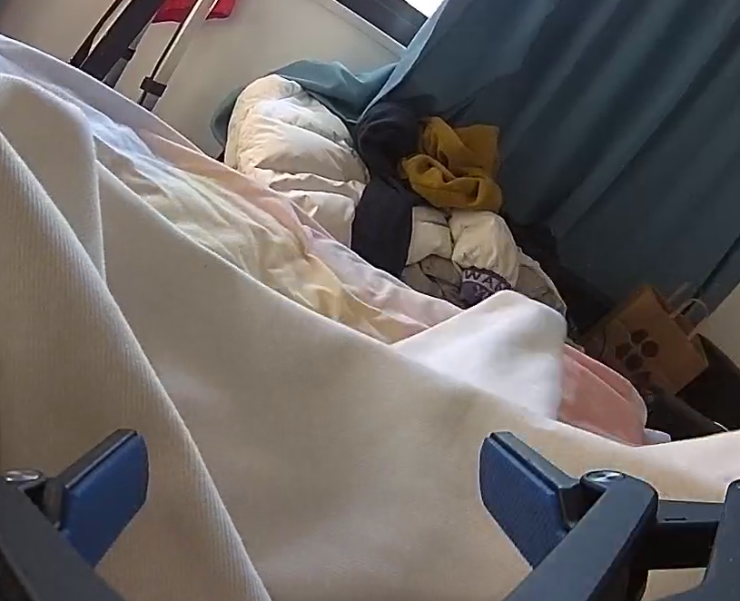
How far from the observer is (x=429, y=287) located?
129.3cm

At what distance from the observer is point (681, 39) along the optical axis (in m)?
1.692

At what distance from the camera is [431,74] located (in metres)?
1.526

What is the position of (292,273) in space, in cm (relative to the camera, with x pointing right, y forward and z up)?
(-6.8, 59.5, 2.3)

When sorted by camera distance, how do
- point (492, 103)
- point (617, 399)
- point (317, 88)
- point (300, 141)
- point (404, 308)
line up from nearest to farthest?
point (404, 308), point (617, 399), point (300, 141), point (317, 88), point (492, 103)

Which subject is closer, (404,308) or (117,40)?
(404,308)

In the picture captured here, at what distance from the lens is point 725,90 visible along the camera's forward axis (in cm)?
178.5

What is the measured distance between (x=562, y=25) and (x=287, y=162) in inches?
35.55

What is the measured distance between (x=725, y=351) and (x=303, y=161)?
1620 millimetres

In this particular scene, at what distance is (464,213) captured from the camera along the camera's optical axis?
135.2 cm

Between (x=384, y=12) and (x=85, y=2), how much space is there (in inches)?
30.42

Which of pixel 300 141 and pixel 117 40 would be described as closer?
pixel 117 40

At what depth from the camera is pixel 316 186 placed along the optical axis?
3.917 feet

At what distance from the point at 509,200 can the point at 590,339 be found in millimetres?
477

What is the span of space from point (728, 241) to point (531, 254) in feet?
3.198

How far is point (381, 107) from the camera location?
55.91 inches

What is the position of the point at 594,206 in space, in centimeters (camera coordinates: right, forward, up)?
(65.9, 189.4, 26.9)

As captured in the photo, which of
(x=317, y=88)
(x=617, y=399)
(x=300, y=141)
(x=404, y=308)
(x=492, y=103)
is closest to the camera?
(x=404, y=308)

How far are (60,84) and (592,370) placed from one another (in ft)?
2.136

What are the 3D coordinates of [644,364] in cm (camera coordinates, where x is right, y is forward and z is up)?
(79.3, 183.8, -18.7)

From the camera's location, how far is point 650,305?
1809mm

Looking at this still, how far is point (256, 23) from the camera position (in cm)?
153.5

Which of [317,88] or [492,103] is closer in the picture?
[317,88]
